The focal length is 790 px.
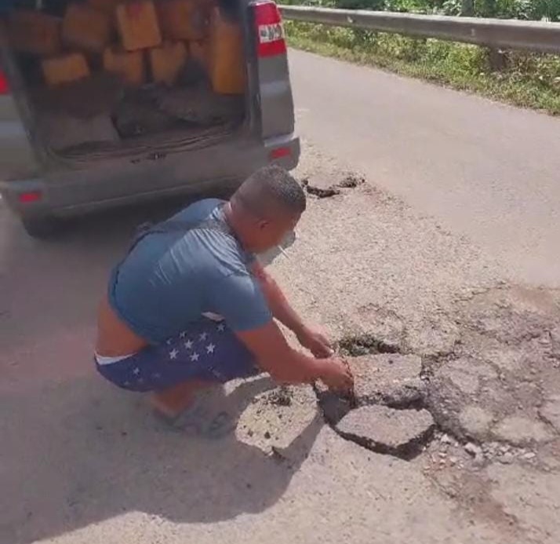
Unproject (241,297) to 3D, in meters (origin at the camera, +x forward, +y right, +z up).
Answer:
(2.58, -0.12, -0.08)

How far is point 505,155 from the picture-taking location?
5.72 m

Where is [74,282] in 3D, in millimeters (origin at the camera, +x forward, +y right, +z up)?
(4340, -1123, -60)

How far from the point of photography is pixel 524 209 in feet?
15.5

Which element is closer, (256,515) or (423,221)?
(256,515)

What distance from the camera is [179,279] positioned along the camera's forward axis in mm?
2664

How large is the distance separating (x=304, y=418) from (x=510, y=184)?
9.12 feet

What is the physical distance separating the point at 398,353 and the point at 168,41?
8.79 feet

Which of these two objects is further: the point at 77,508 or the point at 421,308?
the point at 421,308

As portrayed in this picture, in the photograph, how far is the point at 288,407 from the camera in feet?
10.1

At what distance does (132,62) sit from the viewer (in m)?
4.99

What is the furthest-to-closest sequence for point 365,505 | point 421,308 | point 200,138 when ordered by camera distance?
point 200,138 > point 421,308 > point 365,505

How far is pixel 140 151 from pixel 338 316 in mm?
1534

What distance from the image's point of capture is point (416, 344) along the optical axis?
3.38m

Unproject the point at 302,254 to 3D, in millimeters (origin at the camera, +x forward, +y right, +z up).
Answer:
(4383, 124, 95)

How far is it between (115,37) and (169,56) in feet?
1.17

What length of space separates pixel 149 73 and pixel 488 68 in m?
4.52

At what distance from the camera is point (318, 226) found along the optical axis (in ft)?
15.4

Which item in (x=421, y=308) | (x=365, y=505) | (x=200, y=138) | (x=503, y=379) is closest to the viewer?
(x=365, y=505)

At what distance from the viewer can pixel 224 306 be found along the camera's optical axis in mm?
2619

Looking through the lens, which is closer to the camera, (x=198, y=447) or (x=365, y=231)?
(x=198, y=447)

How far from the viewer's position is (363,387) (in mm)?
3082

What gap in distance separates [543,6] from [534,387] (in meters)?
9.96
